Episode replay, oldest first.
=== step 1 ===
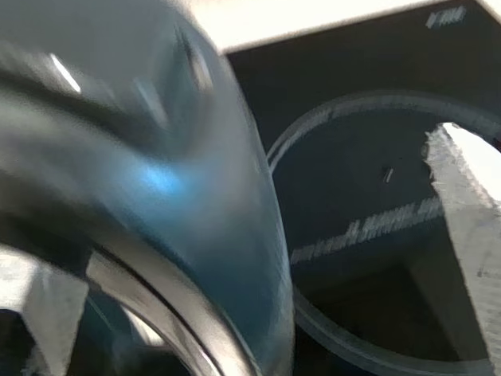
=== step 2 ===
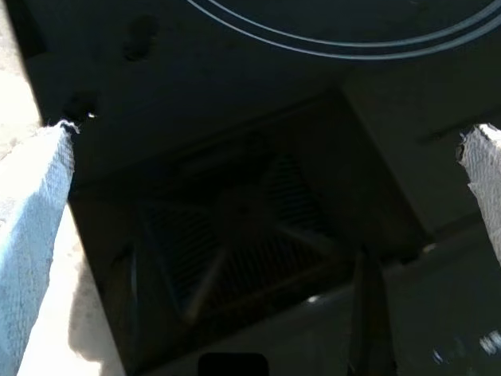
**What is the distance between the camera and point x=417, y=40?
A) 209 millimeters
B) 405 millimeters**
A

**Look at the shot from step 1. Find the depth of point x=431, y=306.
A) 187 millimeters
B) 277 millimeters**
B

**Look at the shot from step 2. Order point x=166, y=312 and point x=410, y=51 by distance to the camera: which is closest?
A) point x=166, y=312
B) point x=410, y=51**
A

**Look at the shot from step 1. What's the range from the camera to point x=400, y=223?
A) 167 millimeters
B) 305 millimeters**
B

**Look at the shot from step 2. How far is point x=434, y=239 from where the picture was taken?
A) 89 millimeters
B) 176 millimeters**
B

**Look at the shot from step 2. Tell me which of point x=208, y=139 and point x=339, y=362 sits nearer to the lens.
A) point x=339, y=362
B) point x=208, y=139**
A

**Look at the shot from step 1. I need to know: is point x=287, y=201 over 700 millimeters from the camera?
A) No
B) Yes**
A

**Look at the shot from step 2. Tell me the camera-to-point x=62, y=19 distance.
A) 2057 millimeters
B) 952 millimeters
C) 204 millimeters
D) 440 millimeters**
C

